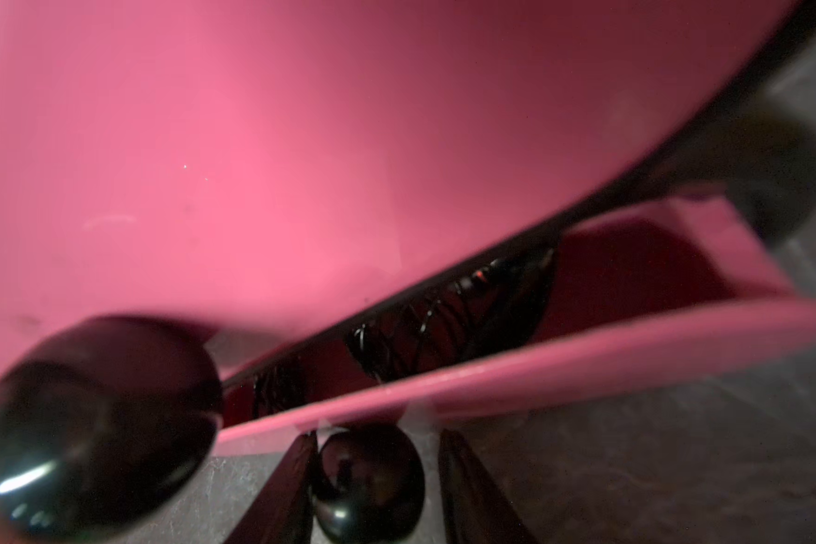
### Relative to the gripper, is the black knob at (98,427) on the left? True or false?
true

### From where this photo was taken, how far away is the black knob at (98,427)?
Its depth is about 4.1 cm.

